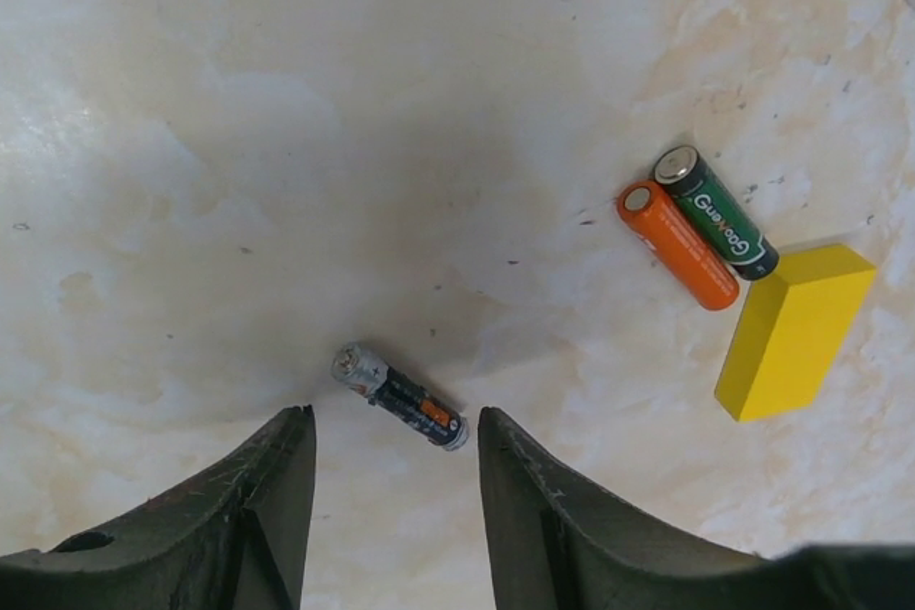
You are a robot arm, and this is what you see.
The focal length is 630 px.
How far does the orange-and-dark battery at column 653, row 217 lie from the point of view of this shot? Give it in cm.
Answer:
13.2 centimeters
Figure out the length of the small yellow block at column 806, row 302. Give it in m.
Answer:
0.054 meters
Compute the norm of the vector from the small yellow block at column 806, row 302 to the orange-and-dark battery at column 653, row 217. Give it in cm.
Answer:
5.7 centimeters
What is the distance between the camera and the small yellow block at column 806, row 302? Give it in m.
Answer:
0.156 meters
